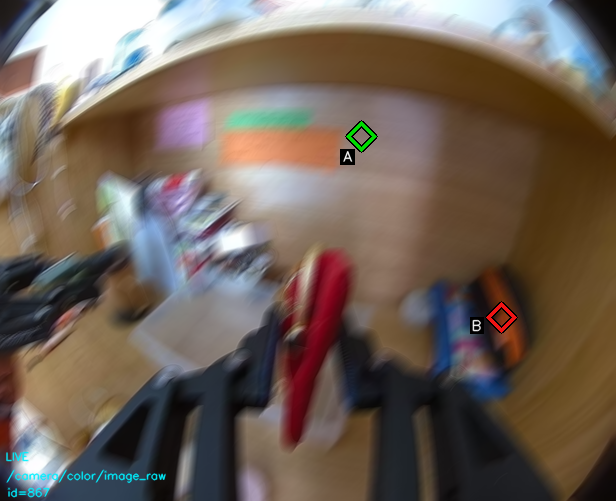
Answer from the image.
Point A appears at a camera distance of 30 cm.
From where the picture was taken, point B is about 21 cm away.
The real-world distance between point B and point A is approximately 31 cm.
